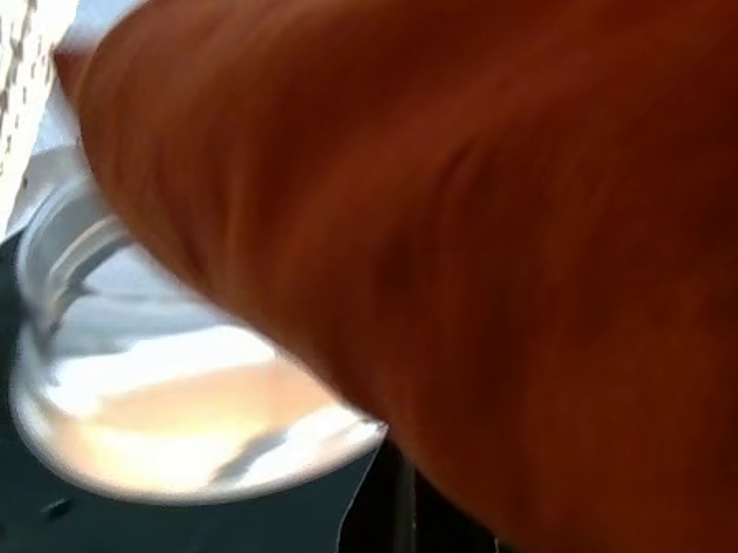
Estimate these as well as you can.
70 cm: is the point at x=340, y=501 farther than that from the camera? no
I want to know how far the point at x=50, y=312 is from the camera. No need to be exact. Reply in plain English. Depth: 35 cm.
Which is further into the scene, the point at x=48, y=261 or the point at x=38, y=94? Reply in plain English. The point at x=48, y=261.
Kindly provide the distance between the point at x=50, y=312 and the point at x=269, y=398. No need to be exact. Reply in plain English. 12 cm or so.
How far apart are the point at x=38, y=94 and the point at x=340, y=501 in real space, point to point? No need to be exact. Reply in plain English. Best guess: 23 cm.
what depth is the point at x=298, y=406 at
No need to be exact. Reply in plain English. That's 34 cm.
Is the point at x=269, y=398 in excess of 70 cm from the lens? no
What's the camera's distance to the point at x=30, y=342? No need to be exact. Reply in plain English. Looks like 35 cm.
